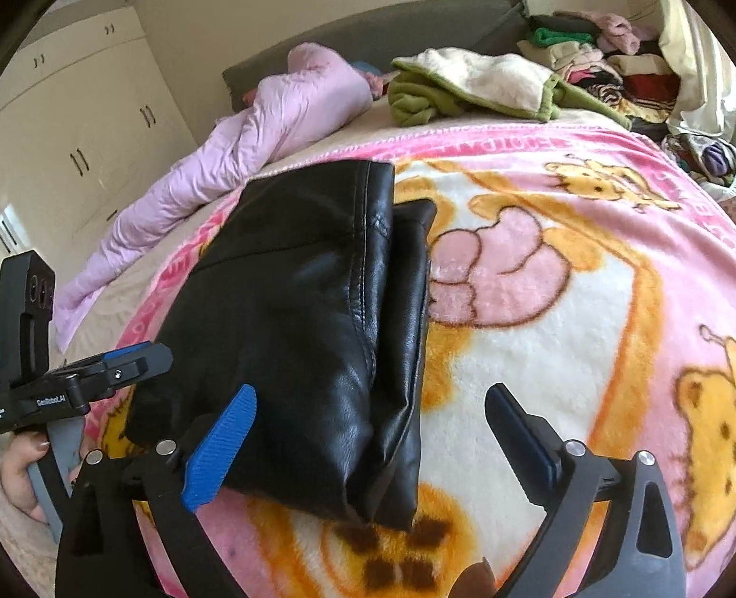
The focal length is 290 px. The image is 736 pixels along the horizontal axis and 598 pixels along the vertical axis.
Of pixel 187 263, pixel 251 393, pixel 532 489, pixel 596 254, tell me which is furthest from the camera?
pixel 187 263

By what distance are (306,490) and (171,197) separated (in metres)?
0.892

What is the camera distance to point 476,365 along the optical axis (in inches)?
7.67

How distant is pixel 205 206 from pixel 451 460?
0.944m

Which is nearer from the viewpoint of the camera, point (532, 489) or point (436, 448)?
point (532, 489)

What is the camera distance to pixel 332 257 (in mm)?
176

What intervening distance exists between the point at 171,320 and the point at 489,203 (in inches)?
13.96

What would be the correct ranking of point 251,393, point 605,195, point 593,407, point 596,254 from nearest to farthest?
point 251,393 → point 593,407 → point 596,254 → point 605,195

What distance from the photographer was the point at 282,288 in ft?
0.553

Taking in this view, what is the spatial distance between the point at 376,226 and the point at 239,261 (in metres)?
0.106

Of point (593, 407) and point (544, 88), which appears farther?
point (544, 88)

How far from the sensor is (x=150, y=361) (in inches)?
5.31

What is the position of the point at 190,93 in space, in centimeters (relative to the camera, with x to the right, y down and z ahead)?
(-161.2, -188.1, 179.9)

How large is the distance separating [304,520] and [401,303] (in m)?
0.154

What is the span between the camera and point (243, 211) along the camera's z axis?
24.9 centimetres

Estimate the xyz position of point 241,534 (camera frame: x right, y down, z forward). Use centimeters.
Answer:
(-9.1, 16.6, 14.2)

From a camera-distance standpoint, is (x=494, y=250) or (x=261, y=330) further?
(x=494, y=250)

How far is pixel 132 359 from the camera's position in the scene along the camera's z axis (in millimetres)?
124

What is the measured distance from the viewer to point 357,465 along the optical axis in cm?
10.4

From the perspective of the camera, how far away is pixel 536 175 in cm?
33.7

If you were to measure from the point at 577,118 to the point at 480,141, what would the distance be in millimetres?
417

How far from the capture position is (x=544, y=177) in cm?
32.8

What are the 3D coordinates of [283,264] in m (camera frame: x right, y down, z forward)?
(-0.055, -0.023, 0.184)
